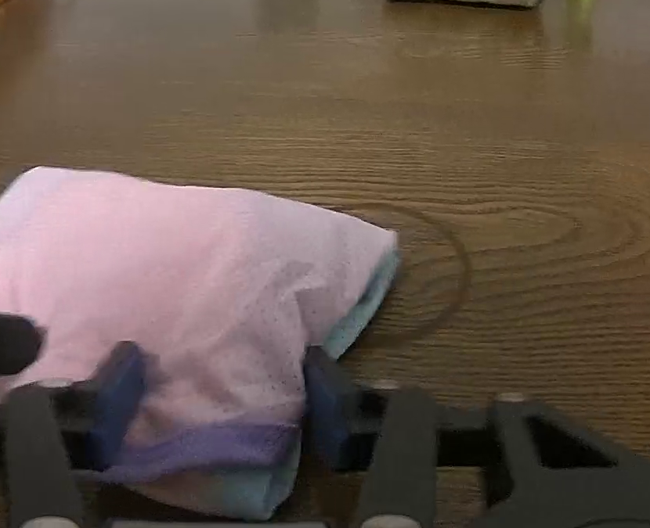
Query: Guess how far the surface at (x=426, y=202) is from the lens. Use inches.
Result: 9.6 in
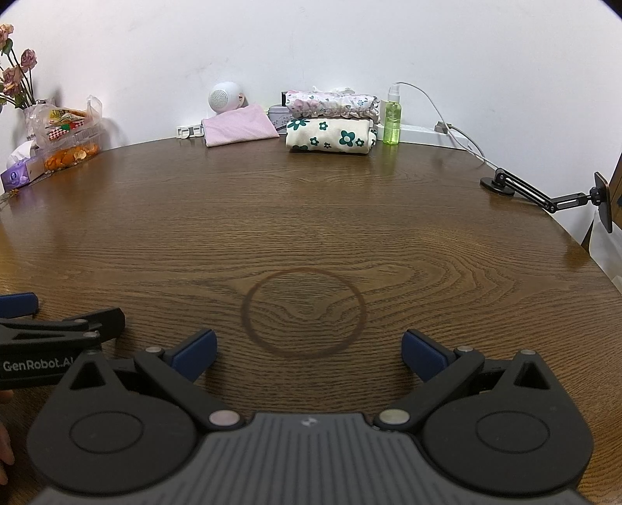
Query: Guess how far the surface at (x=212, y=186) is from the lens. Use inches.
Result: 13.7 in
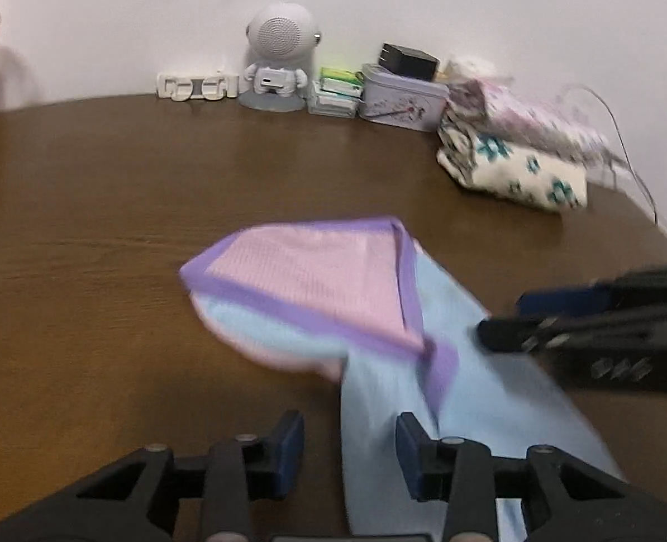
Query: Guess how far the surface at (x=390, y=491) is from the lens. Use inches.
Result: 5.7 in
